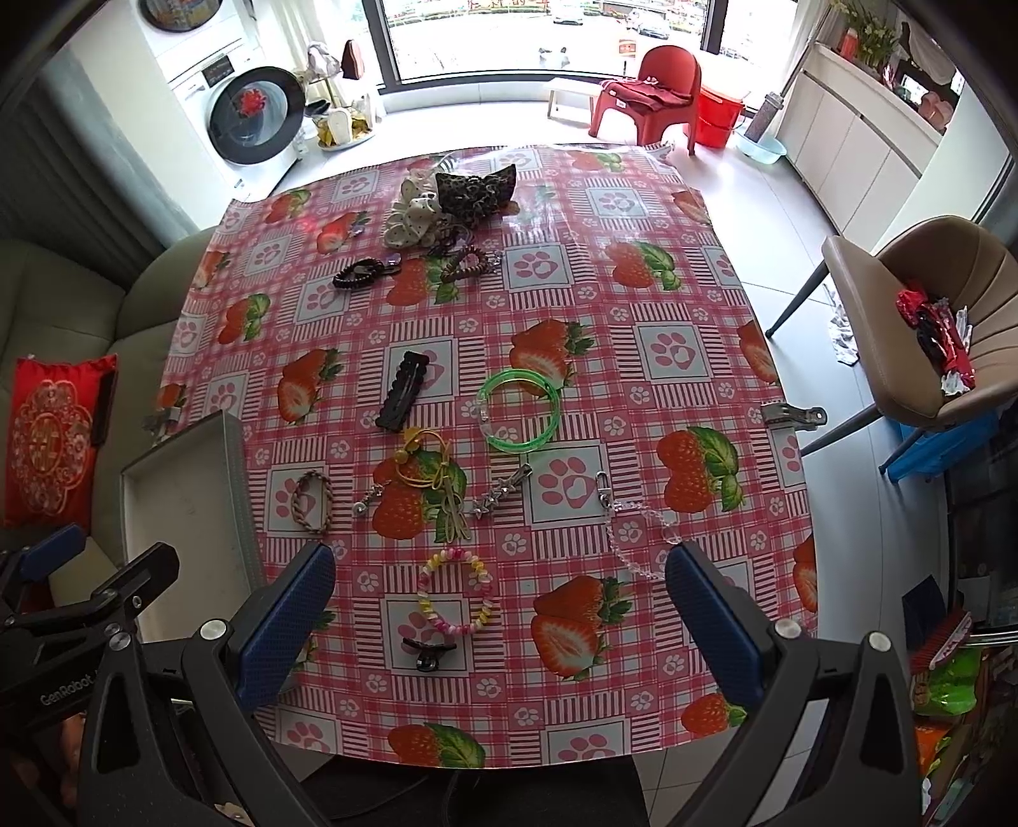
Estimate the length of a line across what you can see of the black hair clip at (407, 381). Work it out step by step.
True size ≈ 8.3 cm
Endpoints: (386, 431), (420, 353)
Size in the image = sqrt((420 - 386)^2 + (431 - 353)^2) = 85 px
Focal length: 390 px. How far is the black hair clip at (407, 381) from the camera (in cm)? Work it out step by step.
Depth = focal length * true size / size in the image = 390 * 8.3 / 85 = 38.1 cm
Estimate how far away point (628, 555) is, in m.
0.304
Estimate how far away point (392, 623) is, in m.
0.299
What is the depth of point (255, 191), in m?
1.306
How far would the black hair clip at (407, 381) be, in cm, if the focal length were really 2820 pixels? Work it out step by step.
Depth = focal length * true size / size in the image = 2820 * 8.3 / 85 = 275.4 cm
